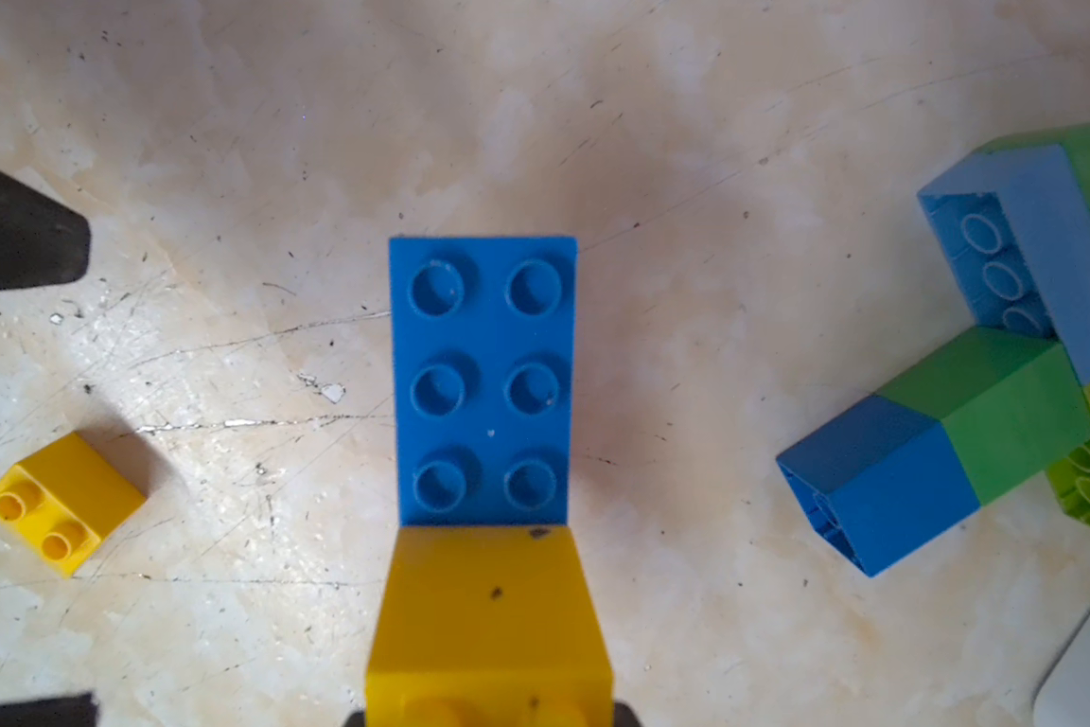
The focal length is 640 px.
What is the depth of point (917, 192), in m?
0.202
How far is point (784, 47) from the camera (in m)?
0.191
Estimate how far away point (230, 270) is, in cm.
19.9
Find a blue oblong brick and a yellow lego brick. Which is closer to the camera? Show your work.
Blue oblong brick: pixel (481, 379), depth ≈ 11.0 cm
Yellow lego brick: pixel (490, 625), depth ≈ 8.8 cm
Depths: 8.8 < 11.0
Answer: yellow lego brick
